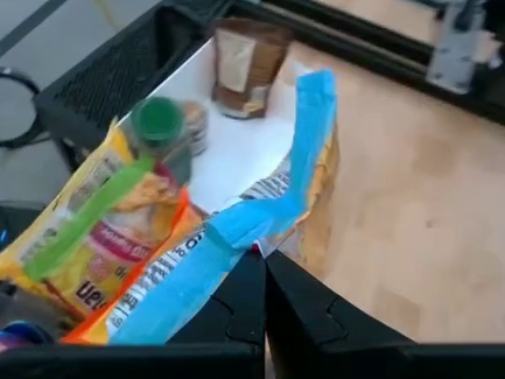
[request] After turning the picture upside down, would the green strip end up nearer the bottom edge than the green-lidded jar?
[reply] no
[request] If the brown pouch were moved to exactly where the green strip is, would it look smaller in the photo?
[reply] no
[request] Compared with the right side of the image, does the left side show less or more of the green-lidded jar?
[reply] more
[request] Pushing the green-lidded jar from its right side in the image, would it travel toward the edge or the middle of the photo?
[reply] the edge
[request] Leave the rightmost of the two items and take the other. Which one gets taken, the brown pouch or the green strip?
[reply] the green strip
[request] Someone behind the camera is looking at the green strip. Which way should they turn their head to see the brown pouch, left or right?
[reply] right
